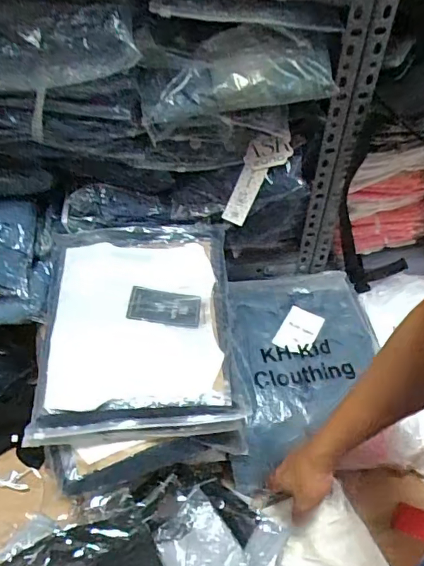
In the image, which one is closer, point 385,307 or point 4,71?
point 4,71

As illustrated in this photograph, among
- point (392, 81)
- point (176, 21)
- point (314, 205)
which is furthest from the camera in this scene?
point (314, 205)

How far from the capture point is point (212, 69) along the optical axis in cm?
59.9

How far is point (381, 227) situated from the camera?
2.905 feet

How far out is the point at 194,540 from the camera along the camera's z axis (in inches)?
22.90

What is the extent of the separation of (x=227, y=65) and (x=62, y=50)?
18.8cm

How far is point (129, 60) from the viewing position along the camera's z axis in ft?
1.863

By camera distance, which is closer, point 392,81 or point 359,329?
point 392,81

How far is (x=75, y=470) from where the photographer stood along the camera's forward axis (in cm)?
59.6

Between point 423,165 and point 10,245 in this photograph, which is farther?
point 423,165

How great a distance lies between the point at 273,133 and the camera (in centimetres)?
68.3

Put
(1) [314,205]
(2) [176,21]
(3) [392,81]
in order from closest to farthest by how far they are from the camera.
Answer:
1. (2) [176,21]
2. (3) [392,81]
3. (1) [314,205]

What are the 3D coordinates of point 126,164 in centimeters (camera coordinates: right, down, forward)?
(-12.3, -16.7, 71.7)

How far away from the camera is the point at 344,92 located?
0.638 meters

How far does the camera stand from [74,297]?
681mm

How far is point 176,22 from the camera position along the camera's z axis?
58.7 cm

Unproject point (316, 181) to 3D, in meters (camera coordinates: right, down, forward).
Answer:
(0.152, -0.145, 0.736)

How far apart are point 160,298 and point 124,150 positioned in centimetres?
21.1

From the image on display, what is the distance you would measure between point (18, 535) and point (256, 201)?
552 mm

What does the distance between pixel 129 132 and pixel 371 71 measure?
314 mm

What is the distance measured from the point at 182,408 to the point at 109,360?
143 mm

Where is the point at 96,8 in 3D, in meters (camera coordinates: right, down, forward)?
(-0.123, -0.289, 0.549)

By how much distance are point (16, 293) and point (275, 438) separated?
0.427m
